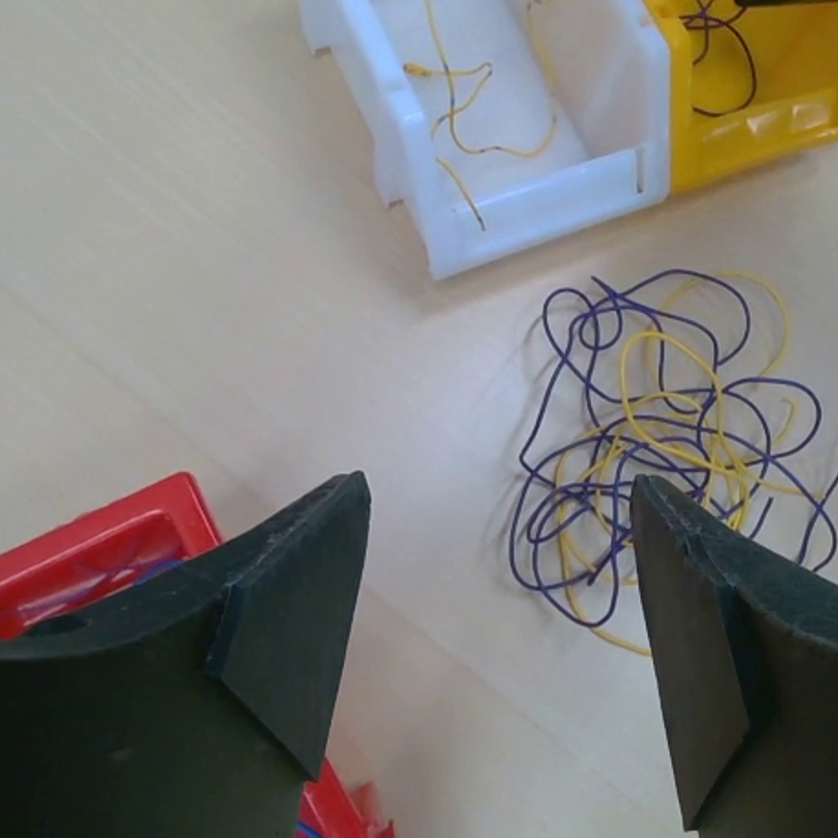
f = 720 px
Please estimate how far the white bin @ (376, 97) lies ahead of the gripper tips along its pointing axis. Use a full sentence.
Along the tool axis, the white bin @ (376, 97) sits beyond the tool tip by 190 mm.
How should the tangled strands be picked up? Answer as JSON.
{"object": "tangled strands", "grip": "gentle pinch on one strand", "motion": "lift slowly", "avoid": "yanking, which could tighten the tangle"}
How far across, left or right, is the white bin @ (376, 97) from the jaws? Use a full sentence.
Lining my fingers up with the white bin @ (376, 97) takes a sideways move of 53 mm left.
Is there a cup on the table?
No, there isn't one.
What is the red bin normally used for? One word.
Storage
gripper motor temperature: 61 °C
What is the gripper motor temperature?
The gripper motor temperature is 61 °C.
